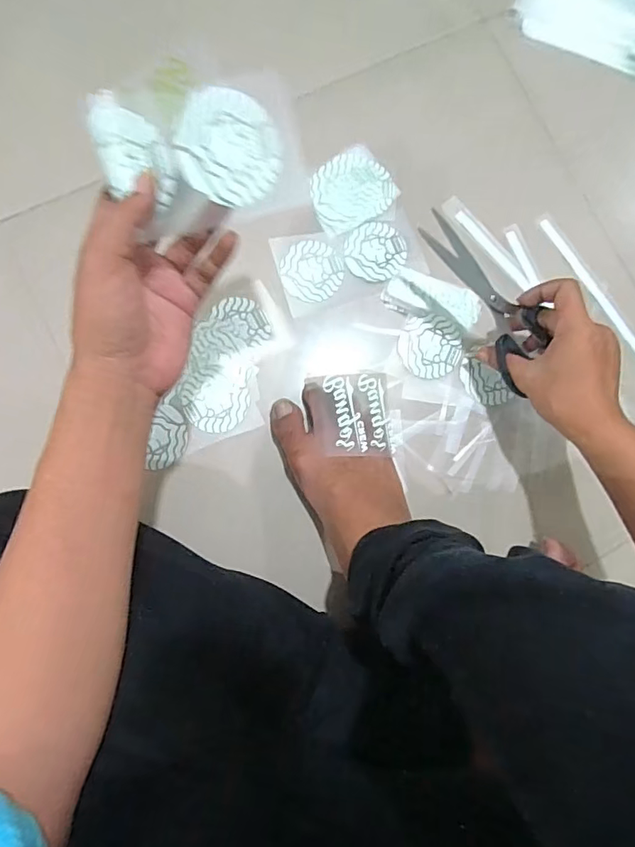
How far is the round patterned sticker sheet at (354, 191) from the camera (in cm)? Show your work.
Opposite edges: (314, 213), (388, 171)
Actual size ≈ 9.3 cm
Apparent size = √((388 − 314)² + (213 − 171)²) = 85 px
Focal length ≈ 530 px
Depth = focal length × actual size ÷ apparent size = 530 × 9.3 ÷ 85 = 58.0 cm
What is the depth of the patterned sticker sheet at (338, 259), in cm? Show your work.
Opposite edges: (279, 281), (412, 237)
Actual size ≈ 15.2 cm
Apparent size = √((412 − 279)² + (281 − 237)²) = 140 px
Depth = focal length × actual size ÷ apparent size = 530 × 15.2 ÷ 140 = 57.5 cm
